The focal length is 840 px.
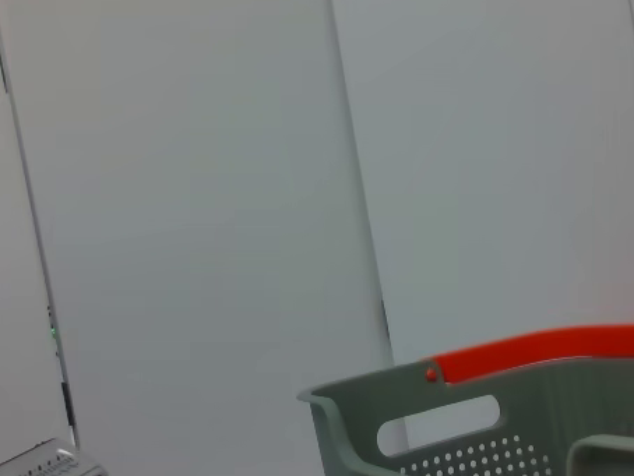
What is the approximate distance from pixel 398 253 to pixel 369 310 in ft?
0.27

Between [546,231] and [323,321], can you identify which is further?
[323,321]

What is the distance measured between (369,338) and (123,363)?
0.927 feet

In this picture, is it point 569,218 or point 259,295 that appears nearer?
point 569,218

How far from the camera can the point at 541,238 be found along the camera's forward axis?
0.75 metres

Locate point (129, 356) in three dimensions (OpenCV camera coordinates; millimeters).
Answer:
(-192, 122, 858)

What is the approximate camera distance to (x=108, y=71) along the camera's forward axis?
874 millimetres

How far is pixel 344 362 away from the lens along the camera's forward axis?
955 millimetres

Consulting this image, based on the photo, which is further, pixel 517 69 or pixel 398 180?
pixel 398 180

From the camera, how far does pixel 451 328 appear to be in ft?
2.87

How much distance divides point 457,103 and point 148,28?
33.3cm

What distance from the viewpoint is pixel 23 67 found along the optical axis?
2.762ft

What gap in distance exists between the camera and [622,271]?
2.251ft

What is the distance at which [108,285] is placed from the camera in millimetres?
855

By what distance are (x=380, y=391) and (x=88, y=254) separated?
1.212 ft

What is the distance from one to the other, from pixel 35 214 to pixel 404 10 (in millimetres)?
422

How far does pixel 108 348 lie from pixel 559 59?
50.5cm

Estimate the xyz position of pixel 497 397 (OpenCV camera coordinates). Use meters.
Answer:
(0.142, 0.126, 0.669)

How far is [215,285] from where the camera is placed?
2.951 ft

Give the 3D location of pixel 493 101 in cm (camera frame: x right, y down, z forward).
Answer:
(16.0, -12.4, 77.9)

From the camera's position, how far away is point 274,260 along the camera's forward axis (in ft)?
3.05
